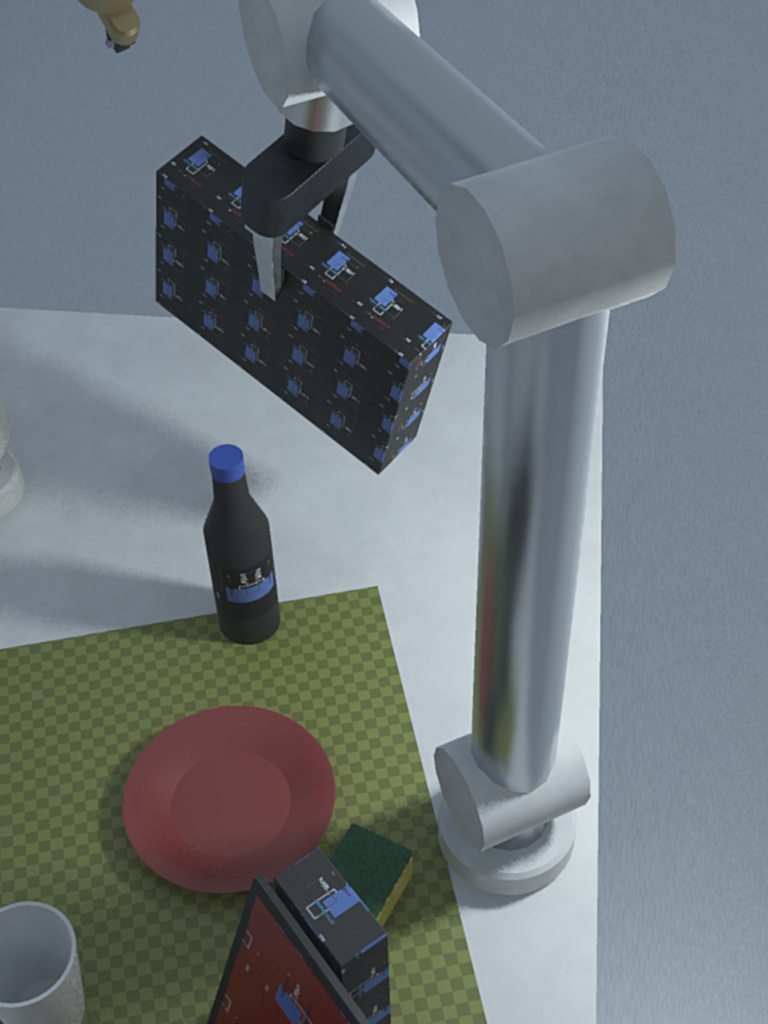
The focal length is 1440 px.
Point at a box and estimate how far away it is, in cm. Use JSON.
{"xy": [319, 322], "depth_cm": 122.8}
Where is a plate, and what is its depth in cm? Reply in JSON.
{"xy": [228, 798], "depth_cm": 127.0}
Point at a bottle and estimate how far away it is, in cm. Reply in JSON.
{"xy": [240, 553], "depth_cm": 128.2}
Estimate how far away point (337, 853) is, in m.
1.19
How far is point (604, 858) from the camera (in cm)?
202.9
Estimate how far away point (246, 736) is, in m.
1.30
